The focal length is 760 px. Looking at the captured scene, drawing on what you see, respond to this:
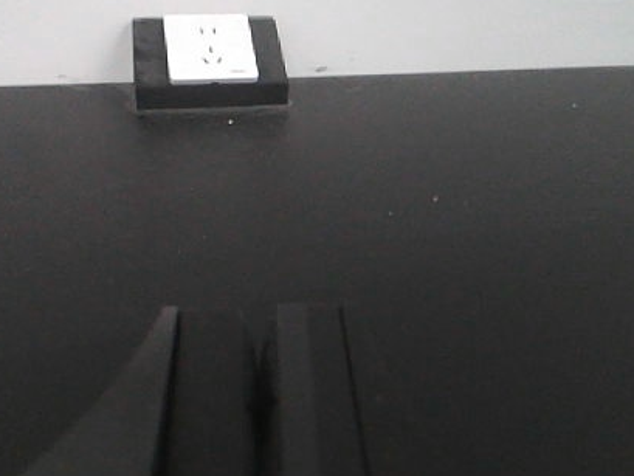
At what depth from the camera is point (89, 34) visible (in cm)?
75.8

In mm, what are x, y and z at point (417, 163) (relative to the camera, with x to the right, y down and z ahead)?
(84, -62, 641)

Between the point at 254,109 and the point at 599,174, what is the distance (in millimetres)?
312

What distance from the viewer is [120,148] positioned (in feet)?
2.099

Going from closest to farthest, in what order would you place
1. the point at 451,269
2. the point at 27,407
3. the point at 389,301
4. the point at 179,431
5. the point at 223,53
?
the point at 179,431 → the point at 27,407 → the point at 389,301 → the point at 451,269 → the point at 223,53

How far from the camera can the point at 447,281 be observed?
48.5 centimetres

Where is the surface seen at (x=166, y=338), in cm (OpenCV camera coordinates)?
(-2.2, 1.4, 11.0)

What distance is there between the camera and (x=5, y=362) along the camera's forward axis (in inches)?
15.51

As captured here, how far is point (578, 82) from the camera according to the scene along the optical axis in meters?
0.845

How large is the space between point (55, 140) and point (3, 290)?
0.234 m

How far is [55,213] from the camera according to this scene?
53.4 centimetres

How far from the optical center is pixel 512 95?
0.804 meters

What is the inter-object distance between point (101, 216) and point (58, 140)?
15.1 centimetres

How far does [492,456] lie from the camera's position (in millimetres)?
364

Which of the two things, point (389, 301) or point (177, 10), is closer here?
point (389, 301)

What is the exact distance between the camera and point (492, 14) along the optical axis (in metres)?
0.849

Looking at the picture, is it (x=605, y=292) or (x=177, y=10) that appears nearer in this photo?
(x=605, y=292)

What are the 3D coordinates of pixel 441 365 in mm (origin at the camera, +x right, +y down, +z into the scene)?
(64, 66, 416)

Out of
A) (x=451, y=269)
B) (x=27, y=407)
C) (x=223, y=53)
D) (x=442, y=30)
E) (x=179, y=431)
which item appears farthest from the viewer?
(x=442, y=30)

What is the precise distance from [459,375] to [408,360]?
27 mm

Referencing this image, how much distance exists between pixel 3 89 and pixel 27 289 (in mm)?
382

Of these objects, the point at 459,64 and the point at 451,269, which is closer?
the point at 451,269

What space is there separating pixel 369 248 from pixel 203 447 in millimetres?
426
